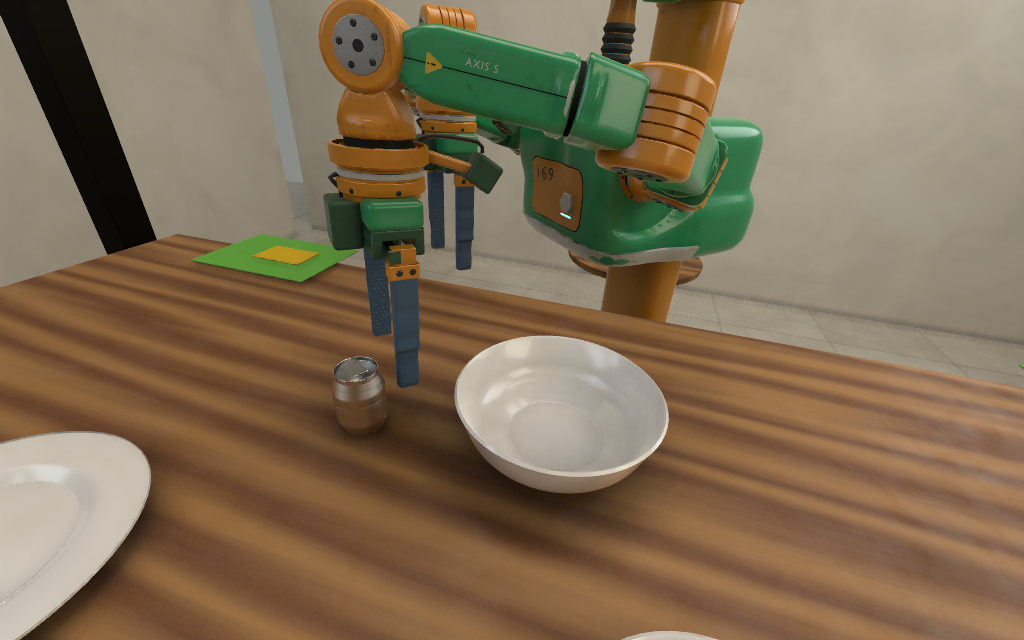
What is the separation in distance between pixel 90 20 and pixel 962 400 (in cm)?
276.9

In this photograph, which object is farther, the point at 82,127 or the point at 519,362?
the point at 82,127

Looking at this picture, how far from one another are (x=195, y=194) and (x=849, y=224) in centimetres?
332.4

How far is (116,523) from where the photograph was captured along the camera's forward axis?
25.2 centimetres

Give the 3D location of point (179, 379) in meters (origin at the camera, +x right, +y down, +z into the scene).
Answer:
(-0.305, 0.055, 0.387)

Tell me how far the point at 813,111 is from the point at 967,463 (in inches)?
84.52

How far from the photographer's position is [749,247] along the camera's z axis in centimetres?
226.2

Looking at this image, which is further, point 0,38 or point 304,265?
point 0,38

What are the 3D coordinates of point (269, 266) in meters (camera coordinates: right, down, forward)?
(-0.346, -0.076, 0.602)

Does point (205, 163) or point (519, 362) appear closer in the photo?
point (519, 362)

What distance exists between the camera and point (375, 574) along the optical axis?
0.808 feet

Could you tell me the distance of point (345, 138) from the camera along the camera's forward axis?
0.289 metres

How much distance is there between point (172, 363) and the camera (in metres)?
0.407

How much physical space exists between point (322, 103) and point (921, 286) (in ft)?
11.324

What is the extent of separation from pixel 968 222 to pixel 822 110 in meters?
0.859

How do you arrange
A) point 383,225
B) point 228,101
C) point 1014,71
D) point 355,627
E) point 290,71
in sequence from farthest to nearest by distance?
1. point 290,71
2. point 228,101
3. point 1014,71
4. point 383,225
5. point 355,627

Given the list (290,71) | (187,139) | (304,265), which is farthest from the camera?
(290,71)

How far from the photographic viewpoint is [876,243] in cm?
208.6

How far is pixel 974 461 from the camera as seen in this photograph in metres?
0.350

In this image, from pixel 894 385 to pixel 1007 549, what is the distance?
190 mm

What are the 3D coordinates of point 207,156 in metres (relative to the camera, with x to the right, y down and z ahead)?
(-1.604, -0.861, 2.222)

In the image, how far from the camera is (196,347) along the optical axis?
432mm

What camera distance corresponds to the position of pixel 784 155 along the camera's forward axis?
202.9cm
